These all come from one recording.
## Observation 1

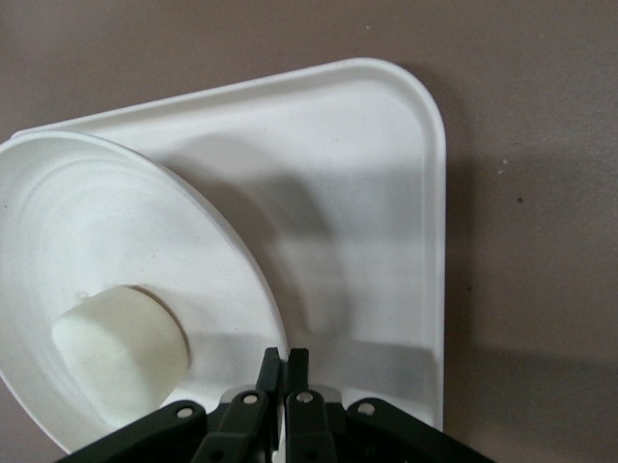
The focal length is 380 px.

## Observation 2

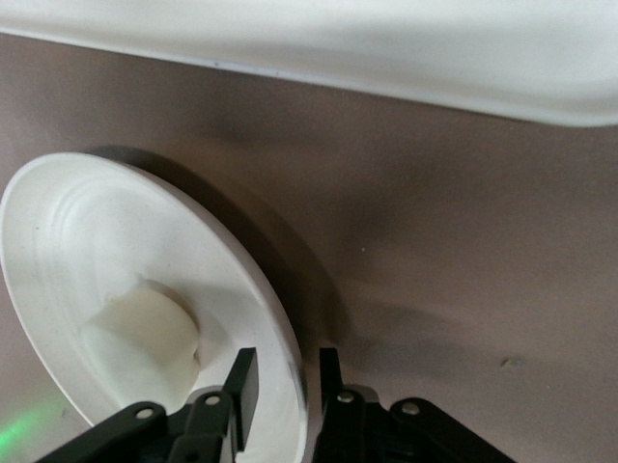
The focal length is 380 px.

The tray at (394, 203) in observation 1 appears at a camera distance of 143 millimetres.
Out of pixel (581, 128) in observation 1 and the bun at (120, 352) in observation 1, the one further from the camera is the bun at (120, 352) in observation 1.
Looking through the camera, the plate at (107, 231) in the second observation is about 189 millimetres away.
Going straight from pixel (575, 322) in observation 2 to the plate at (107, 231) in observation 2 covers 202 millimetres.
